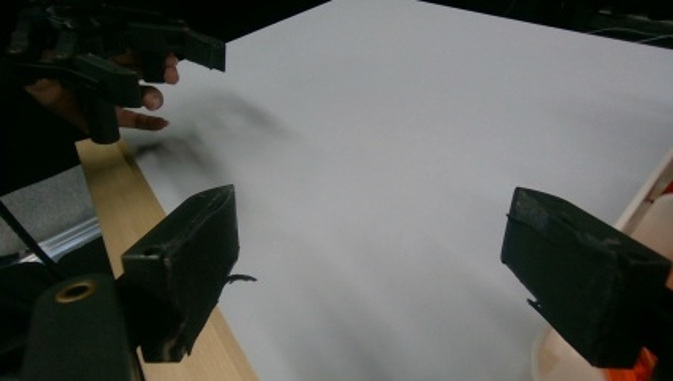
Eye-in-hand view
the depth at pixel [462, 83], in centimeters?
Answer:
37.4 centimeters
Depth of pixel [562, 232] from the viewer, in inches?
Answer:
2.8 inches
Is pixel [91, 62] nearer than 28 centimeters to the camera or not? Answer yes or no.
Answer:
yes
